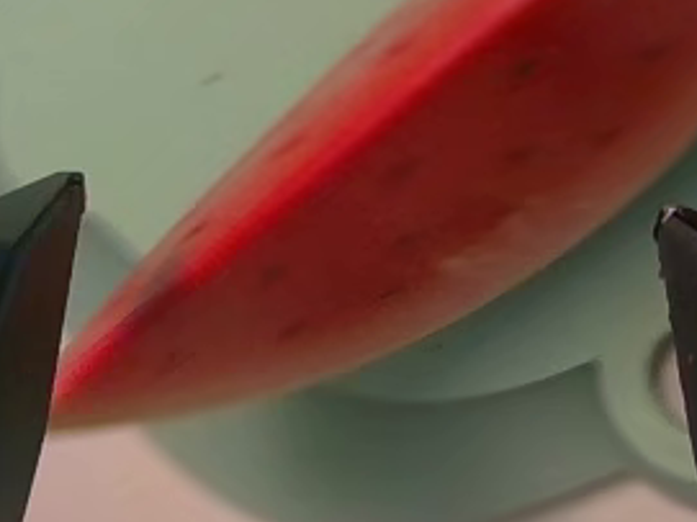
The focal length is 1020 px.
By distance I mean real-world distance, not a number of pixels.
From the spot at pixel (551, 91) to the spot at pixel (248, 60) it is nine centimetres.
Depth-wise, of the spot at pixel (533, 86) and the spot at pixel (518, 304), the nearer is the spot at pixel (533, 86).
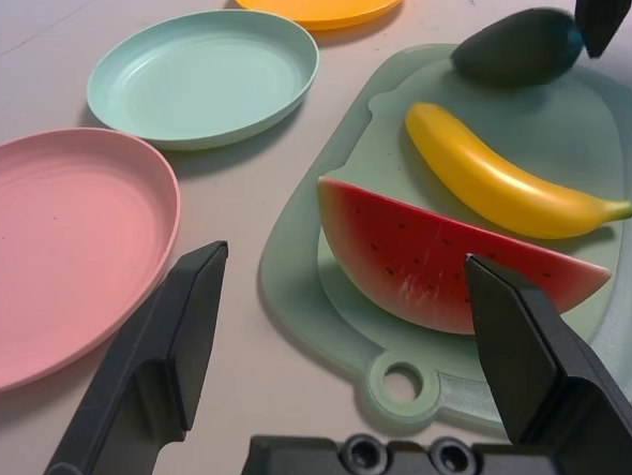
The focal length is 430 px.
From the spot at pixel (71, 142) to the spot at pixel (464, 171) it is twenty-six centimetres.
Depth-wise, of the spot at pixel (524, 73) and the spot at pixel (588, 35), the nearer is the spot at pixel (588, 35).
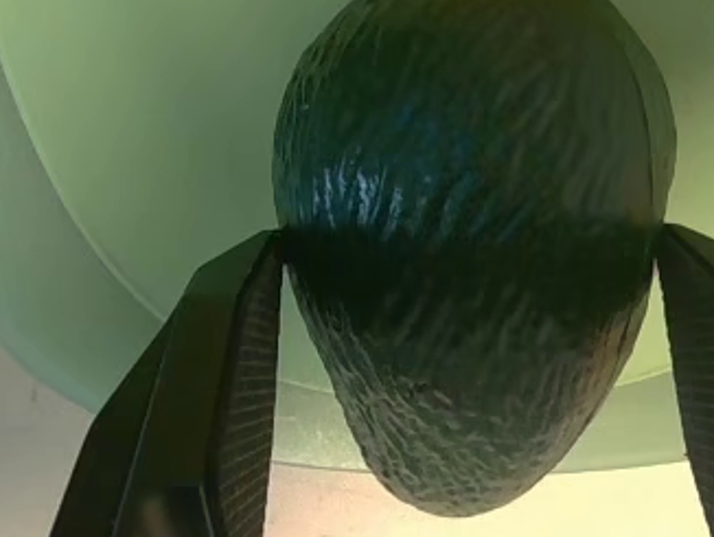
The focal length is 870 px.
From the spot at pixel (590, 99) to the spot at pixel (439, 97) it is two centimetres.
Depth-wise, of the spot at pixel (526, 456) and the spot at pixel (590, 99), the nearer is the spot at pixel (590, 99).
